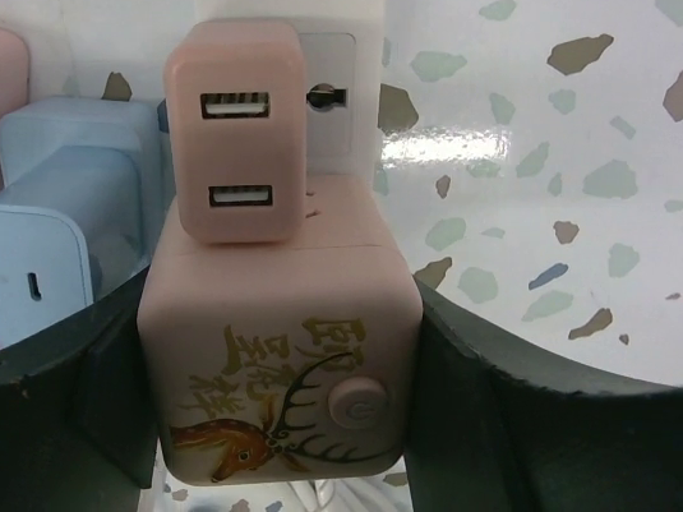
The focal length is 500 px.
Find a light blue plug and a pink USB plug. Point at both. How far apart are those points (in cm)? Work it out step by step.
Light blue plug: at (72, 227), depth ≈ 11.1 cm
Pink USB plug: at (236, 74), depth ≈ 8.7 cm
Difference across the image ≈ 4.7 cm
Depth difference = 11.1 − 8.7 = 2.4 cm
Distance = √(difference across the image² + depth difference²) = √(4.7² + 2.4²) = 5.3 cm
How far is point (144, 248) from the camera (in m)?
0.158
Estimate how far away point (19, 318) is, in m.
0.122
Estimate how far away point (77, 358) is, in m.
0.080
